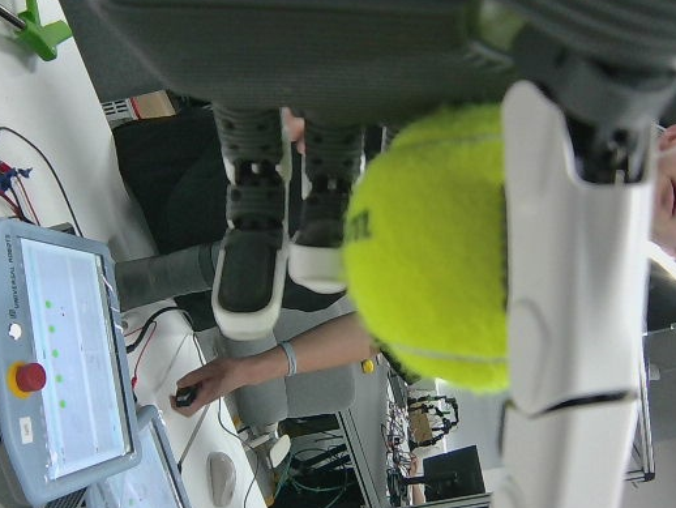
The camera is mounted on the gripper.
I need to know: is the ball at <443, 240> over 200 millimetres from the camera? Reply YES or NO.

NO.

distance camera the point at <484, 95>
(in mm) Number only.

87

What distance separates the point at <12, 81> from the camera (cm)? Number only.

81.5

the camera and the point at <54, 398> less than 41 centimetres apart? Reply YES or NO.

NO.

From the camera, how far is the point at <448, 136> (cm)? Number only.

8.8

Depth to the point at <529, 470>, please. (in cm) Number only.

8.2

